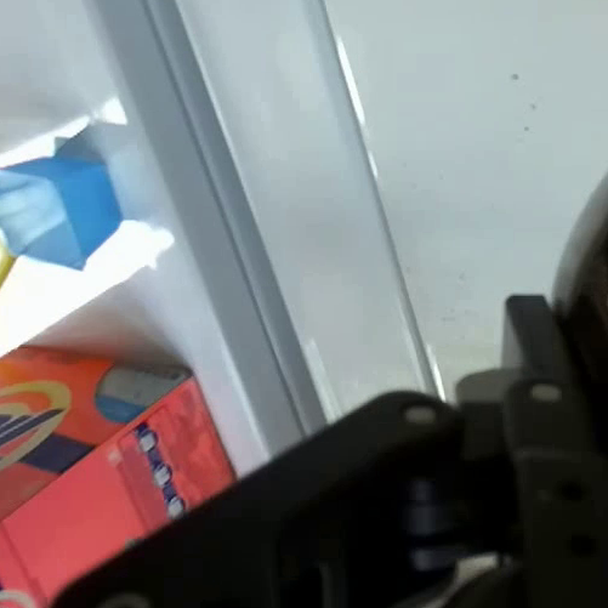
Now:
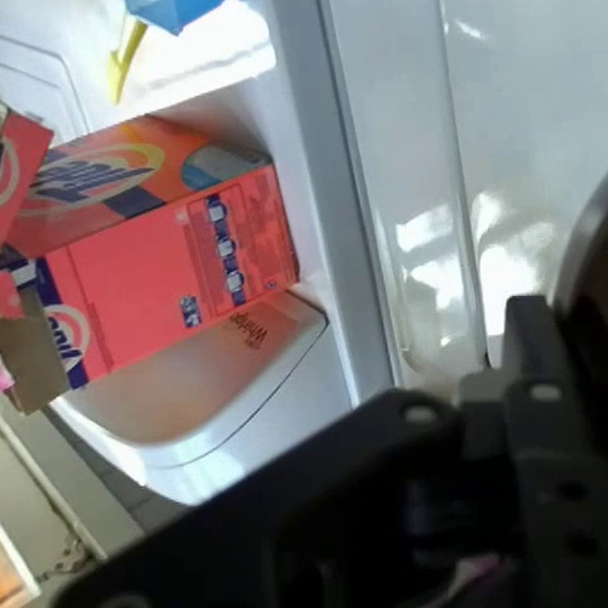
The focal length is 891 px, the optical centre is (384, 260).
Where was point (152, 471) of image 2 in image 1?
out of view
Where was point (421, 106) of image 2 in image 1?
[372, 297]
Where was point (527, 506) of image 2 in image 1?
on the gripper
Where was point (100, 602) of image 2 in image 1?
on the gripper
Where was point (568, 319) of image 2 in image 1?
on the gripper
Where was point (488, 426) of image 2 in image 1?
on the gripper
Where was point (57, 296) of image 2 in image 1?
out of view
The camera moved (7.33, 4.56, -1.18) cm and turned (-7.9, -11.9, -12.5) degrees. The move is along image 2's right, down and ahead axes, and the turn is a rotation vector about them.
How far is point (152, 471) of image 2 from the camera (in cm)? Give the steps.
Same point in image 1: out of view, so can't triangulate
Depth ≈ 69.6 cm
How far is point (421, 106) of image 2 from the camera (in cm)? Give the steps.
Same point in image 1: (372, 297)
Lens distortion: small
Corrected for the turn = (372, 297) rotated by (7.9, 11.9, 12.5) degrees = (564, 191)
Parallax in x = 564 - 421 = 143 px
Pixels from centre = 564 - 384 = 180 px
Depth = (focal length * move right - pixels from centre * move ahead) / parallax = (891 * 7.33 - 180 * (-1.18)) / 143 = (6531.03 - (-212.4)) / 143 = 6743.43 / 143 = 47.2 cm
